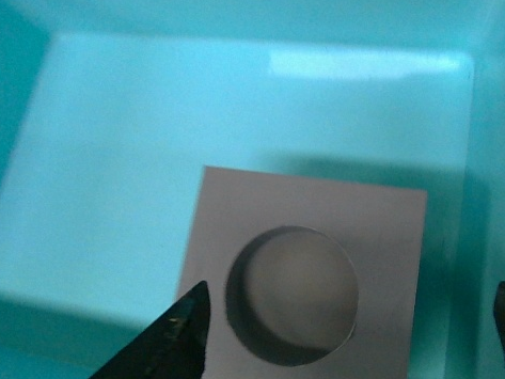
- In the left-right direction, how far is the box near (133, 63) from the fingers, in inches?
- About 5 in to the left.
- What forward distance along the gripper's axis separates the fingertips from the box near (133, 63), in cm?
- Roughly 22 cm.
